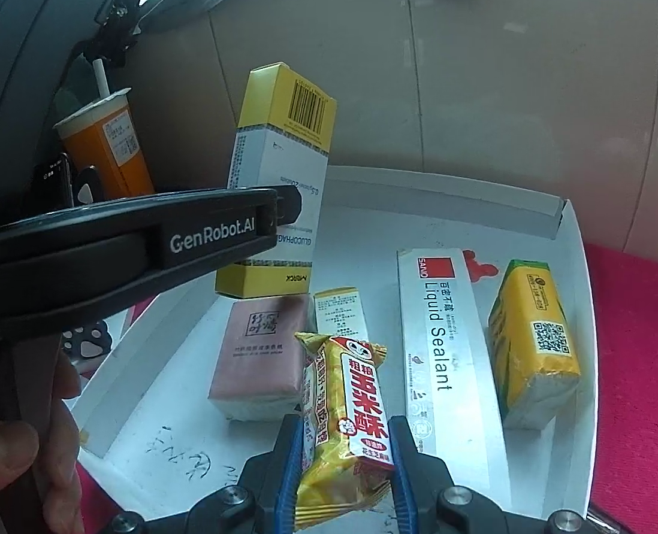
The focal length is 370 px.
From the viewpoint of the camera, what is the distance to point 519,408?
0.463 feet

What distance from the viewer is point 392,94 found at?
0.288 m

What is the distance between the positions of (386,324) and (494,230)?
0.457 feet

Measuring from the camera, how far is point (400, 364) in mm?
202

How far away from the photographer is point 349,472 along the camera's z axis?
0.284ft

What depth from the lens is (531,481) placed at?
0.134 m

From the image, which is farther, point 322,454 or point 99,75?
point 99,75

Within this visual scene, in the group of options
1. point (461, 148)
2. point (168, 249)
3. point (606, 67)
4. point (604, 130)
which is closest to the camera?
point (168, 249)

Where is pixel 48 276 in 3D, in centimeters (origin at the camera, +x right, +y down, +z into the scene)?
(-4.8, -0.1, 5.0)

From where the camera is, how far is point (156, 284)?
0.228 feet

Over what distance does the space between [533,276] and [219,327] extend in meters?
0.203

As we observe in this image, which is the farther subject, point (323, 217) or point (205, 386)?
point (323, 217)

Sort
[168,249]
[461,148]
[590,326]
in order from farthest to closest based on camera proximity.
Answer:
[461,148] → [590,326] → [168,249]

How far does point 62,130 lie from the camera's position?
0.919 ft

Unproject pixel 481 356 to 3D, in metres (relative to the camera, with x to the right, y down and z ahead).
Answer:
(0.073, 0.041, 0.162)

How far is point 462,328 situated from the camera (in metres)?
0.178

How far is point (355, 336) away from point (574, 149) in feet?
0.768

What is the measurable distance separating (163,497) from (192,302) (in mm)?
138

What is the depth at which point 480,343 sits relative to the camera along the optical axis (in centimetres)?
16.8

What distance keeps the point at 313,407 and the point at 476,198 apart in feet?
0.796

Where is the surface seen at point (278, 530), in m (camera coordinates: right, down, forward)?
(-0.012, 0.055, 0.064)

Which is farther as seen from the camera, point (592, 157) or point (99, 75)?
point (99, 75)

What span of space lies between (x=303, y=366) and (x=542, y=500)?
13.7 centimetres
